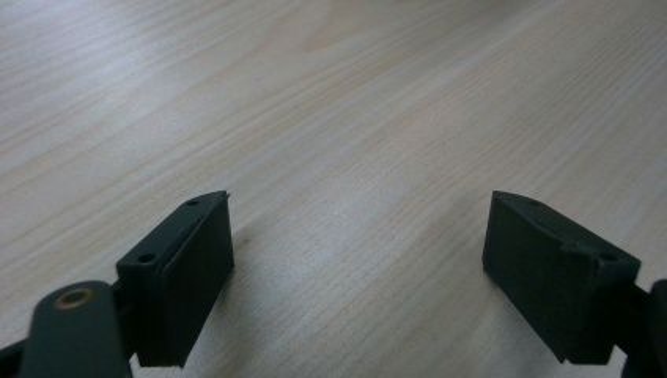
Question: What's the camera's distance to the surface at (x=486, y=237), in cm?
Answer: 9.3

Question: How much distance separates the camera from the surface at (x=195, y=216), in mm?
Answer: 76

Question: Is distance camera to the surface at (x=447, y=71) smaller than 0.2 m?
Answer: yes

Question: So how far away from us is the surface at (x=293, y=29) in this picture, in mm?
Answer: 160

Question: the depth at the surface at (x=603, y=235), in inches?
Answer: 4.6

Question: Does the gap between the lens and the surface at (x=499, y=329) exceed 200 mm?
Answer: no

